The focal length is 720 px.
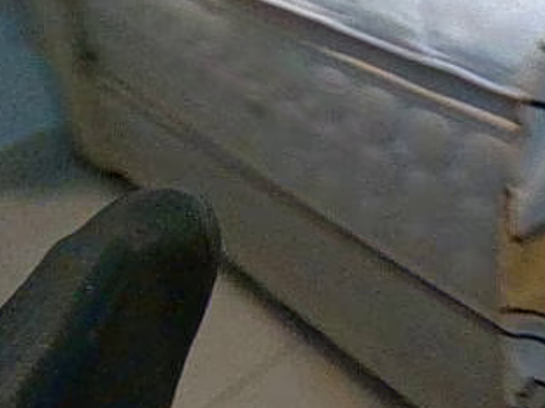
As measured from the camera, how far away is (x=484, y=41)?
0.580 meters

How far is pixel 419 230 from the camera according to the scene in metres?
0.716

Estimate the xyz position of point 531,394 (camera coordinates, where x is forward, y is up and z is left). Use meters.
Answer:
(0.631, -0.173, -0.234)

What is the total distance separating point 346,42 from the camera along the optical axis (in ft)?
2.305

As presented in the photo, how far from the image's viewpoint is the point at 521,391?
25.18 inches

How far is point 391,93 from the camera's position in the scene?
674 millimetres

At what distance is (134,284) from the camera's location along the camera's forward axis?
0.261 feet

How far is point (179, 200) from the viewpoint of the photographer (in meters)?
0.097

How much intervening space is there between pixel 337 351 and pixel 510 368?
393 millimetres

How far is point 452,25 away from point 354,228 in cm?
28.5

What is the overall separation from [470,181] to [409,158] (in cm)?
7.8

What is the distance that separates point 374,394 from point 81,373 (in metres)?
0.912

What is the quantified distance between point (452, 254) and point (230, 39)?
0.376 metres

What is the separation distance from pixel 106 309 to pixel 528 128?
0.525 metres

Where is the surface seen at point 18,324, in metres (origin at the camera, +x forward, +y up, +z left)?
(0.072, -0.011, 0.023)

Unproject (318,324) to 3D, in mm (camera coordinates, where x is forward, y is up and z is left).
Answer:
(1003, -166, -65)

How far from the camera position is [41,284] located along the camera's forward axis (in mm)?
77

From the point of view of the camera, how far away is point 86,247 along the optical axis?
0.082m
